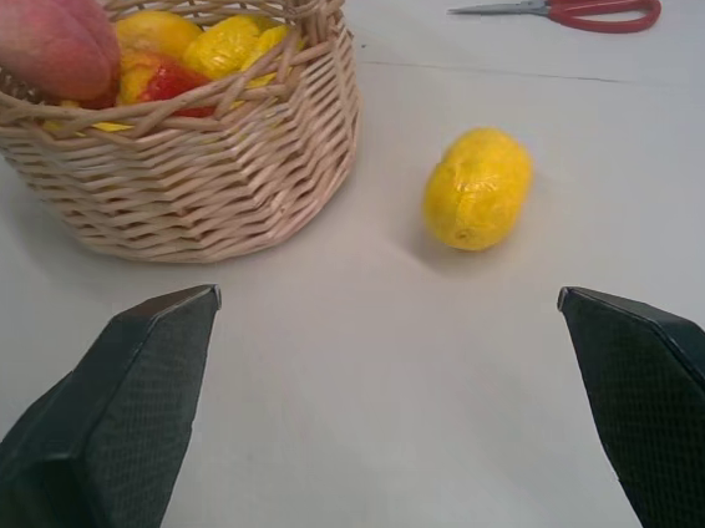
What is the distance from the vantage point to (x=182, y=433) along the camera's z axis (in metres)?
0.082

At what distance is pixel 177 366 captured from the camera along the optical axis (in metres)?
0.080

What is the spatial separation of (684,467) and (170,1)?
0.383 meters

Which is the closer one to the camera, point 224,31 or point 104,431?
point 104,431

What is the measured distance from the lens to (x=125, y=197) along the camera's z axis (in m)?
0.228

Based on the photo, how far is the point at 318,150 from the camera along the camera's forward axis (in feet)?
0.842

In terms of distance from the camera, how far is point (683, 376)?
0.215ft

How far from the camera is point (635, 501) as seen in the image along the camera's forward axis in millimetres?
75

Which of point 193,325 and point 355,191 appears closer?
point 193,325

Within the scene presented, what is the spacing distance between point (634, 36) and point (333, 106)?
11.27 inches

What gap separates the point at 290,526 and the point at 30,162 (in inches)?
7.63

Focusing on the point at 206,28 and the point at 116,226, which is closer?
the point at 116,226

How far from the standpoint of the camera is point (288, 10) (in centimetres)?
33.5

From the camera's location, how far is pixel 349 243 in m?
0.279

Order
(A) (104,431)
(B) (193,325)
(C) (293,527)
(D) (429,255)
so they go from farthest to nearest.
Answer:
(D) (429,255), (C) (293,527), (B) (193,325), (A) (104,431)

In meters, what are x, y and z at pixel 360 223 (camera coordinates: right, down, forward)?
(0.005, -0.024, 0.287)

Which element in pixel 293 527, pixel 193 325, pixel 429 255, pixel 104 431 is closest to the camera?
pixel 104 431

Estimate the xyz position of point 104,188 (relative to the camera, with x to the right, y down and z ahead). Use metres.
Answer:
(-0.114, -0.035, 0.226)

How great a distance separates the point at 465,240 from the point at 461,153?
45 millimetres

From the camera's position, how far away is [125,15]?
0.330 m

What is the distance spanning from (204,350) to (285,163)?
0.522 ft

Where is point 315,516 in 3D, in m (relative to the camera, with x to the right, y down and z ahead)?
(-0.015, 0.101, 0.197)

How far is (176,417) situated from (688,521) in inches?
2.93
